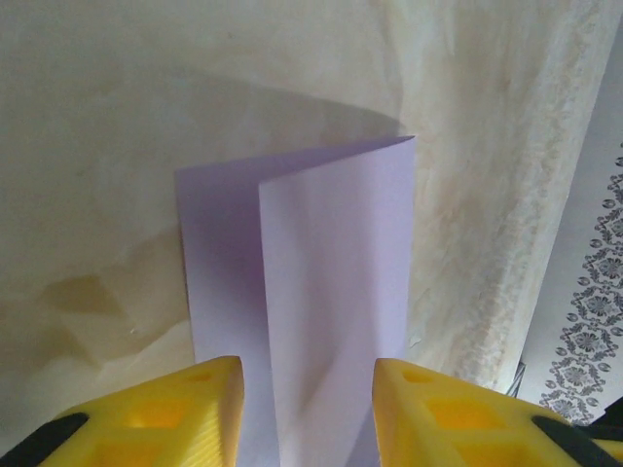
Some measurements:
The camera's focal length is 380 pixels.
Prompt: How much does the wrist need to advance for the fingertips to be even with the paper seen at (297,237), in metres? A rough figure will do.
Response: 0.03 metres

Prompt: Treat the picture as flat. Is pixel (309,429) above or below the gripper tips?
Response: below

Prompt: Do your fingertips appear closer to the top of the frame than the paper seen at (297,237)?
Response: no

